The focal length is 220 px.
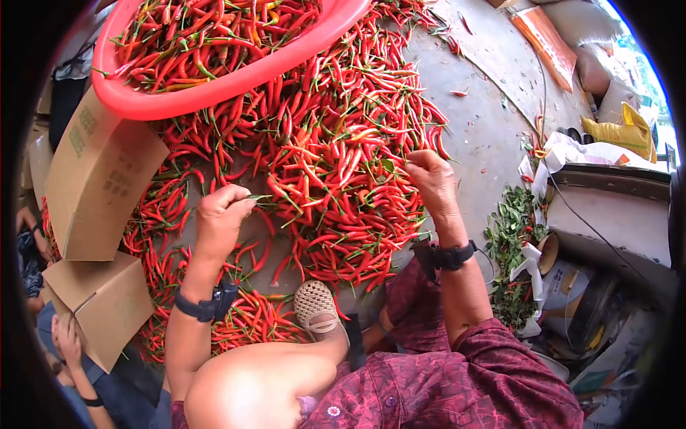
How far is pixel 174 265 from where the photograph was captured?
42.3cm

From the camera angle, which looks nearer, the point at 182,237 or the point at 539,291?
the point at 182,237

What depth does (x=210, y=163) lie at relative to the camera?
15.72 inches

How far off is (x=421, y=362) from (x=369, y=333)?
0.31 metres

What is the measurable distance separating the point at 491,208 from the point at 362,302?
44.6 centimetres

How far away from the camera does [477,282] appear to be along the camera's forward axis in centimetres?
30.2

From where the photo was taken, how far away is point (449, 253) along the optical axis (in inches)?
12.28

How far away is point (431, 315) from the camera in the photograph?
0.39 m

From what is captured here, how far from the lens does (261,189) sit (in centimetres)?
43.4

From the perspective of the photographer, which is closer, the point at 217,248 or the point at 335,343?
the point at 217,248

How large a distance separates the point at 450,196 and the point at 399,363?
9.92 inches

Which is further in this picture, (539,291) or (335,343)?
(539,291)

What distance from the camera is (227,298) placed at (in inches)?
11.39

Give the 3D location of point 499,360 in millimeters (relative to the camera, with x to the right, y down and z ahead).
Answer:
(184, 174, 185)

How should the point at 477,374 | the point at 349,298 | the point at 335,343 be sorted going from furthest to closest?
1. the point at 349,298
2. the point at 335,343
3. the point at 477,374

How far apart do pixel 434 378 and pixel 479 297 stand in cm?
16.5

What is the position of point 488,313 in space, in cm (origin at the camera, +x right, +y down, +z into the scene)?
(22.3, 15.0, 28.2)

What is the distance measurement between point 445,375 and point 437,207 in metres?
0.24

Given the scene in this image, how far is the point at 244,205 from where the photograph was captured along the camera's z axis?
283 millimetres

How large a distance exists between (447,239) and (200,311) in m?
0.38

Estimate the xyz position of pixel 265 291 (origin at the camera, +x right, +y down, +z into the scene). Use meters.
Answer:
(-0.203, 0.165, 0.473)

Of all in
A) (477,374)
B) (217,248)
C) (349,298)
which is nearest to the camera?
(477,374)

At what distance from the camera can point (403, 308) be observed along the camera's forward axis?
0.42 m
